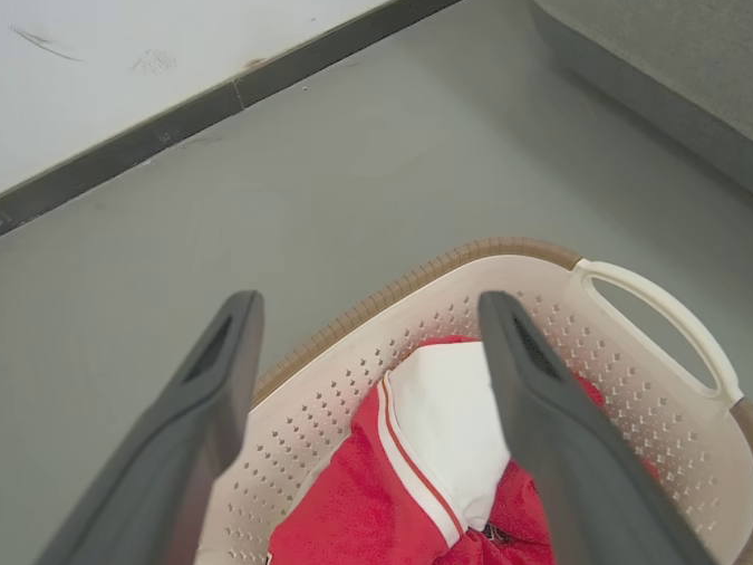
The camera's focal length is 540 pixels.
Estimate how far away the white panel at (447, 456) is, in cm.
34.3
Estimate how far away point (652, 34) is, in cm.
46.7
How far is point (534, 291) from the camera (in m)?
0.38
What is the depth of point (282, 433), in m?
0.36
